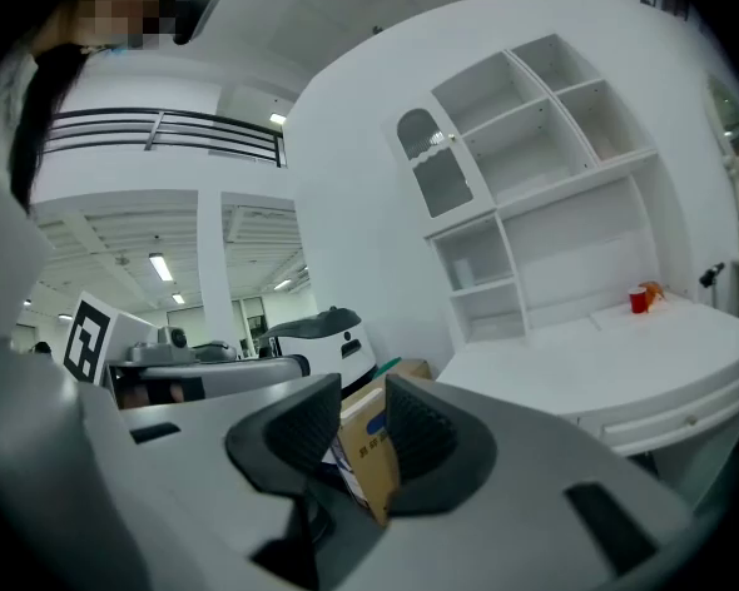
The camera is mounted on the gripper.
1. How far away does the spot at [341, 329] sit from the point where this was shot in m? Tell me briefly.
1.03 meters, roughly.
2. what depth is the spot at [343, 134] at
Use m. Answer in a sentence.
It's roughly 1.24 meters from the lens.
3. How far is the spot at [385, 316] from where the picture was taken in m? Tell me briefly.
About 1.25 meters from the camera.
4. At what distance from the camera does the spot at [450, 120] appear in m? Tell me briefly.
Maybe 0.54 meters.
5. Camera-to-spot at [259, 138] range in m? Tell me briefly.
About 1.82 meters.
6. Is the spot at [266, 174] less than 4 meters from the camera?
yes
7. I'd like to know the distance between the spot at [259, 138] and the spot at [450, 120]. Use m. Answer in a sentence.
It comes to 2.61 meters.
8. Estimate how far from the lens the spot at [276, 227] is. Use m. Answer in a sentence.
The depth is 2.56 meters.
